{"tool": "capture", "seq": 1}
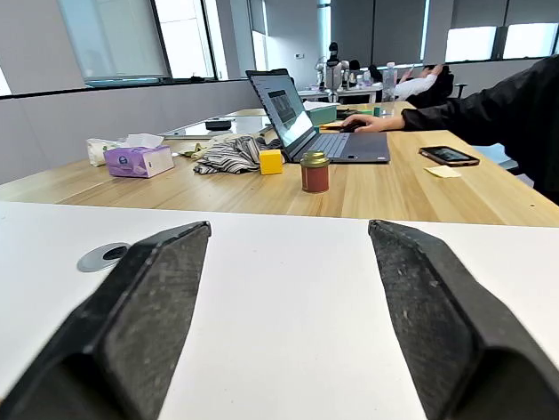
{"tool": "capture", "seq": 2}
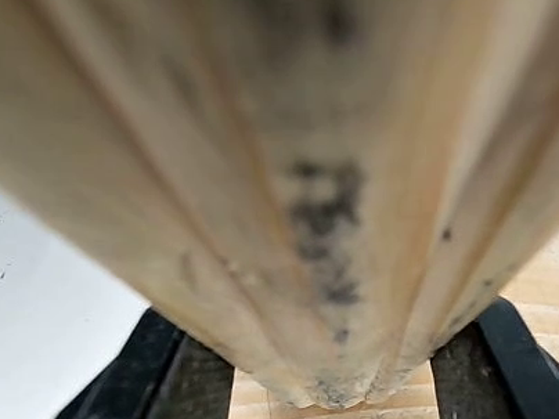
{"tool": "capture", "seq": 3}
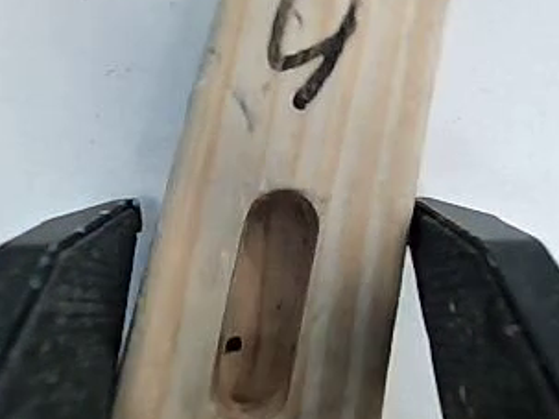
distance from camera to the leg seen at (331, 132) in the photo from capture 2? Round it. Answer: Around 0.04 m
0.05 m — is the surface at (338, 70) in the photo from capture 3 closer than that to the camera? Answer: No
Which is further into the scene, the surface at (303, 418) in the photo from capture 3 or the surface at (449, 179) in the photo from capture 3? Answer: The surface at (449, 179) in the photo from capture 3
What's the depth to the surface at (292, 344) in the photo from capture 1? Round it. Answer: Around 0.21 m
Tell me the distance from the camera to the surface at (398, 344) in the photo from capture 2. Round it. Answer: Around 0.07 m
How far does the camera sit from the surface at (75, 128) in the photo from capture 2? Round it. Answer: Around 0.04 m
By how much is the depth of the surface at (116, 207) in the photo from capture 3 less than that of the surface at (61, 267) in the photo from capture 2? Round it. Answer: 0.12 m
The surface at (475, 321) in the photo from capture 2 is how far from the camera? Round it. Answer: Around 0.06 m
